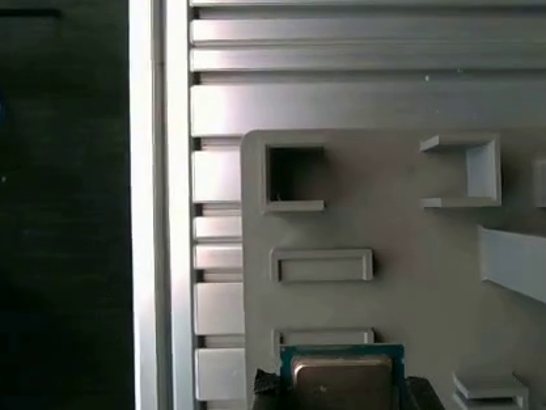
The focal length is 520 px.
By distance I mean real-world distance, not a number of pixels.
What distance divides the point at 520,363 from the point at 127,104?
1062 millimetres

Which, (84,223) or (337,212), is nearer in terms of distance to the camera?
(337,212)

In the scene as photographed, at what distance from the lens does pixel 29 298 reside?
1.209 metres

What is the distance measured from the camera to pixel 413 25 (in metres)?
0.310

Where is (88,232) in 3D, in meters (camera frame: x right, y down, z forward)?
(-0.414, 0.061, 1.201)

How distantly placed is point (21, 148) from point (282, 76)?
106.2 cm

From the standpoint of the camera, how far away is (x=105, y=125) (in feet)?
3.927

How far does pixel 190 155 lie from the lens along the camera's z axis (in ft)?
1.046

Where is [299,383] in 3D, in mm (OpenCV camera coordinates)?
(8, 51, 150)

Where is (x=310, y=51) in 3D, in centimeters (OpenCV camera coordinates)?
(2.3, -9.4, 31.3)

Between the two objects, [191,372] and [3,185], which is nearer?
[191,372]

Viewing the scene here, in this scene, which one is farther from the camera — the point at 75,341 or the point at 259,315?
the point at 75,341

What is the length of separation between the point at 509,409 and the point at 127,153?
105.0 centimetres

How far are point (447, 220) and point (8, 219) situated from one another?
1.145m

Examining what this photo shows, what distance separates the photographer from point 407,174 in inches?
11.97

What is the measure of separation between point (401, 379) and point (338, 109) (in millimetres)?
195

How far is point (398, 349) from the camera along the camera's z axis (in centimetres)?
15.5

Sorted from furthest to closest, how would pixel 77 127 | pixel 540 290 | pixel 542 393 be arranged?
pixel 77 127 > pixel 542 393 > pixel 540 290

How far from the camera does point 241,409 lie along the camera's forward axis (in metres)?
0.320

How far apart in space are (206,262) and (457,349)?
16.0cm

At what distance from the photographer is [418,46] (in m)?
0.309

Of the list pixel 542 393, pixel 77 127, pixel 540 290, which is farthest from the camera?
pixel 77 127

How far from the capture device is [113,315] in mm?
1202
